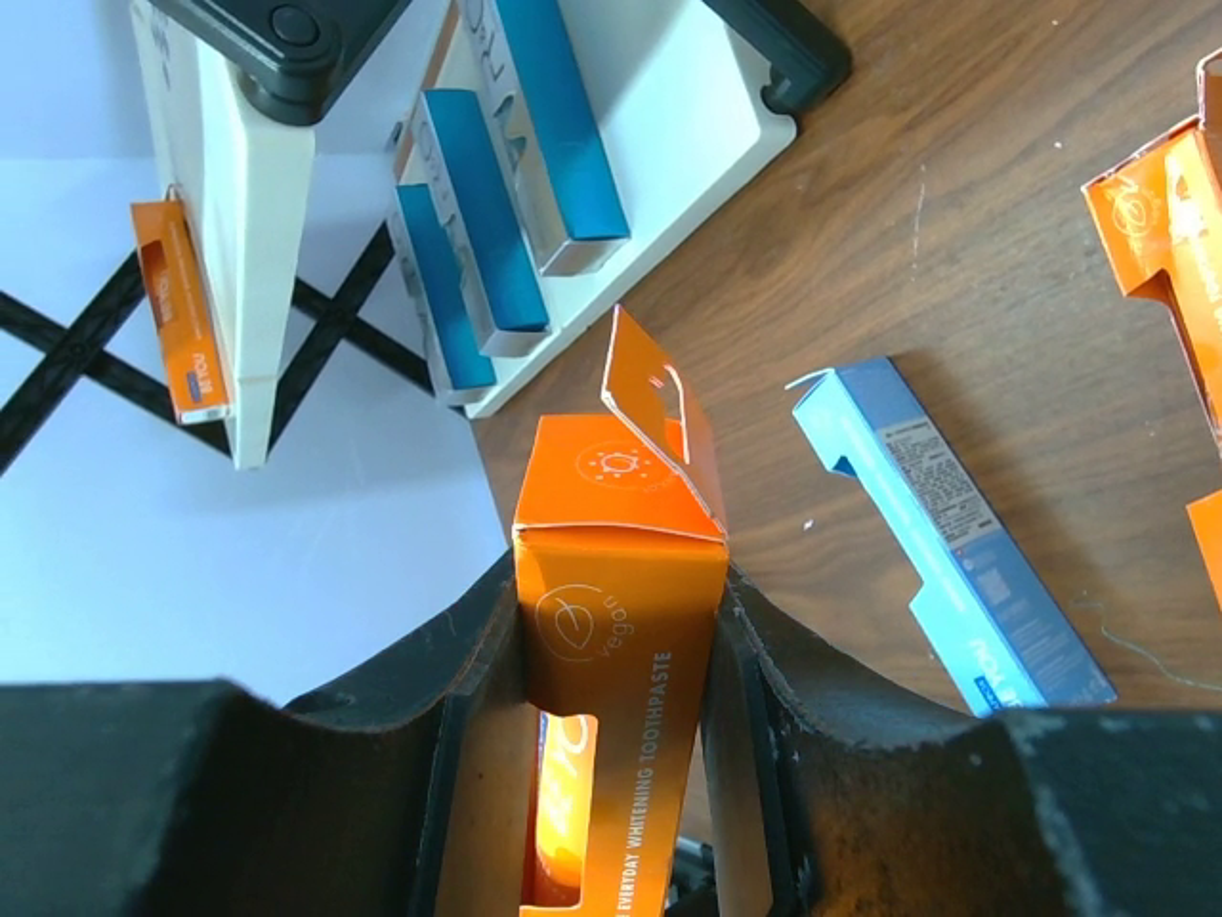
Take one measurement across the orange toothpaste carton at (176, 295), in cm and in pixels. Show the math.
Actual span ≈ 16.1 cm
Endpoints: (155, 204), (205, 421)
Span in pixels = √((205 − 155)² + (421 − 204)²) = 223 px
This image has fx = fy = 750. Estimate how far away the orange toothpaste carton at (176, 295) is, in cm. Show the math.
Distance from the camera = focal length × actual span / span in pixels = 750 × 16.1 / 223 = 54.1 cm
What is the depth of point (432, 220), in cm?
62.2
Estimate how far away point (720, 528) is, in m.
0.110
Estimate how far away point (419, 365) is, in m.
0.720
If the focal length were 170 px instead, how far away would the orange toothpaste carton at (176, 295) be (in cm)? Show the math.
Distance from the camera = focal length × actual span / span in pixels = 170 × 16.1 / 223 = 12.3 cm
